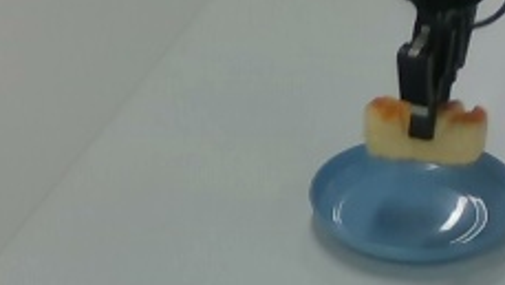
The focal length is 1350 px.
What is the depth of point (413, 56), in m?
1.120
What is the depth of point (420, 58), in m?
1.119
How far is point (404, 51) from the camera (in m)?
1.123
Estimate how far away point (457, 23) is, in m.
1.167
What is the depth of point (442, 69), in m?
1.159
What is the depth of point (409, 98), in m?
1.162
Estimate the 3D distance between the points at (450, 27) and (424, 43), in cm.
3.7
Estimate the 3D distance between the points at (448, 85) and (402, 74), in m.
0.088
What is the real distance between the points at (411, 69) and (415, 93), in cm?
3.3
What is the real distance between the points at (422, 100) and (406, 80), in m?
0.025
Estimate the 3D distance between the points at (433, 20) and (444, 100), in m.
0.112
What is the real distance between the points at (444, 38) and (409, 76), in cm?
4.8
